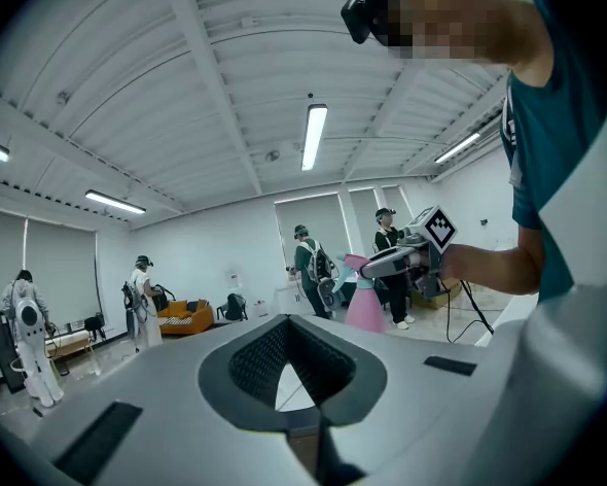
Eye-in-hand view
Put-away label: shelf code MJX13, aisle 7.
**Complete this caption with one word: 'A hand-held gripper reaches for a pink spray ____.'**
bottle

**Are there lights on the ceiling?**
Yes, there are long lights on the ceiling.

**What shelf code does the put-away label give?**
The shelf code is MJX13.

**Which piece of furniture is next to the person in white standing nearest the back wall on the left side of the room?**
An orange sofa

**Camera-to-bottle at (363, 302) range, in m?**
Around 0.28 metres.

